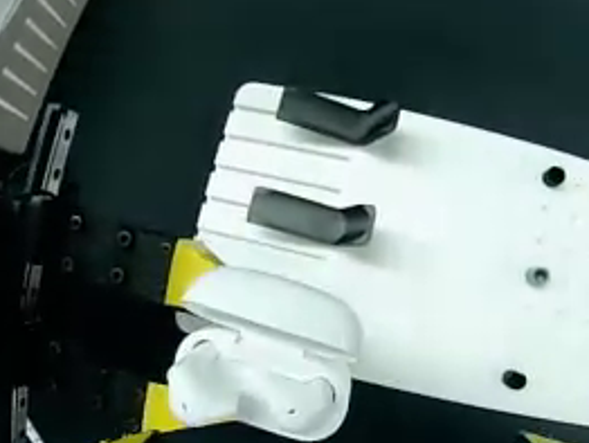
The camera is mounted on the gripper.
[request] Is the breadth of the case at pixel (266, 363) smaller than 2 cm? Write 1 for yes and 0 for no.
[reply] 0
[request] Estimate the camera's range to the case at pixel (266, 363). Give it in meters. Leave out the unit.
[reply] 0.123
